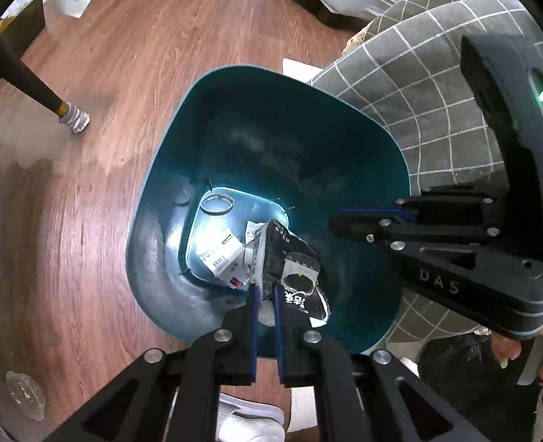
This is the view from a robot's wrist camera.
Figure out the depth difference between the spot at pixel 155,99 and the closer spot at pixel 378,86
23.5 cm
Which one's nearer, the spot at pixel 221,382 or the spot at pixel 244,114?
the spot at pixel 221,382
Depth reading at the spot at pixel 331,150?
27.1 cm
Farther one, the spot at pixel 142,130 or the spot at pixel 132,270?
the spot at pixel 142,130
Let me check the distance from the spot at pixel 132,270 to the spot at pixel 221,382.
9.5 cm
